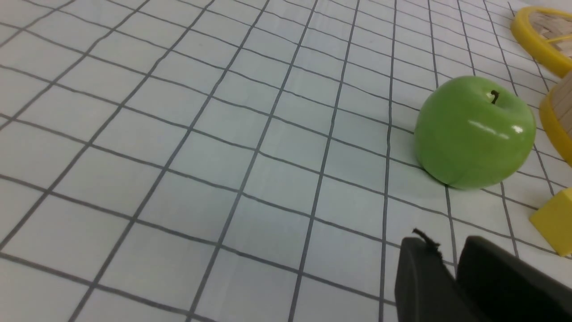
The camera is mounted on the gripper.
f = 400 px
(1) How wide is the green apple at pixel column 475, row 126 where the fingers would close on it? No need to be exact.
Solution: 7 cm.
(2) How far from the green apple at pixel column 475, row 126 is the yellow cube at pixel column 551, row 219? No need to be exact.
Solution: 9 cm.
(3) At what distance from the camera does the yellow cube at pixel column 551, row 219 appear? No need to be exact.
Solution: 29 cm.
